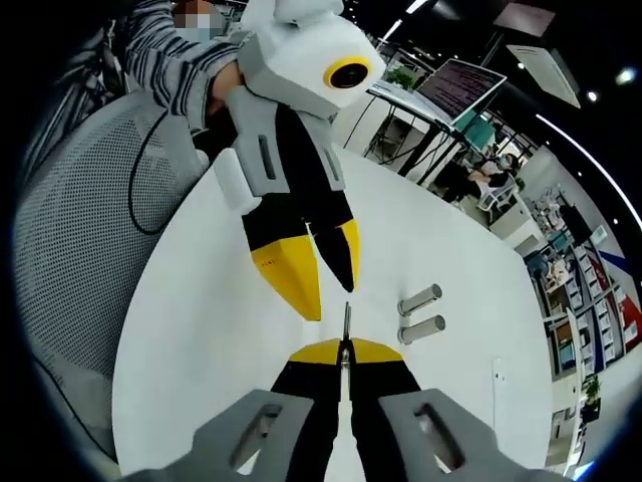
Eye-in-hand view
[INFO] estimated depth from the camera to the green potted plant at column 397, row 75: 224 centimetres
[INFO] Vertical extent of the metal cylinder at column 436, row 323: 6 centimetres
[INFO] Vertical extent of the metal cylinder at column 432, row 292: 6 centimetres
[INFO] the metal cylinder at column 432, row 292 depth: 23 centimetres
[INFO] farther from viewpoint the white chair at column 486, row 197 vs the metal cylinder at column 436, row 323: the white chair
